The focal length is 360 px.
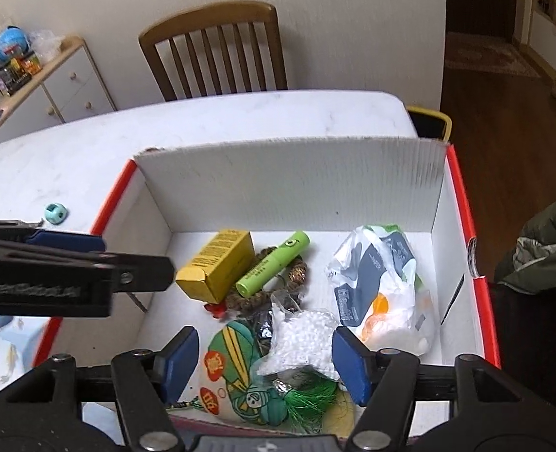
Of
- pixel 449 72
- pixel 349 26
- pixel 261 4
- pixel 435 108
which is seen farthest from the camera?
pixel 449 72

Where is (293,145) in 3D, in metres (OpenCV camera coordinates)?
(0.013, -0.065, 0.289)

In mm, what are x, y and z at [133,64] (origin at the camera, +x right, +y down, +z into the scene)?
(-546, -625, 1217)

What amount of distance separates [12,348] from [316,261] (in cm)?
36.2

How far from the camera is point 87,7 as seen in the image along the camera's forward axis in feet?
3.321

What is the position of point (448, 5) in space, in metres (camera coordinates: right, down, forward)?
(1.273, -1.663, 2.129)

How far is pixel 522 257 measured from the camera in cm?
61.8

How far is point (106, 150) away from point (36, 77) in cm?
76.2

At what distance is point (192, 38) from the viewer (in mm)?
1060

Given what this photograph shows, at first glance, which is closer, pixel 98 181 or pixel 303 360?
pixel 303 360

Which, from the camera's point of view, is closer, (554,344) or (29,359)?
(29,359)

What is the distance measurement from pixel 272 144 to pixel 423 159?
123 millimetres

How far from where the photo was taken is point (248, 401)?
0.719ft

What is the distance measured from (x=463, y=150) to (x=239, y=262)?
1.543 m

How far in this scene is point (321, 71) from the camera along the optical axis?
120.6cm

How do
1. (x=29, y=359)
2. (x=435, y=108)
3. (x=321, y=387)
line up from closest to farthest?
(x=321, y=387) → (x=29, y=359) → (x=435, y=108)

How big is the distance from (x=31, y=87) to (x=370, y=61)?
1.133 metres

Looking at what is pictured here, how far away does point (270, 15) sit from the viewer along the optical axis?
3.037ft

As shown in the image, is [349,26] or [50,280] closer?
[50,280]

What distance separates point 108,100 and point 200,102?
96.7 centimetres

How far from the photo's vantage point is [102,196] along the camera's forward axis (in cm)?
46.6

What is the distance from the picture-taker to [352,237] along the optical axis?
30.3 centimetres

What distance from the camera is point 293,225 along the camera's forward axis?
1.173ft
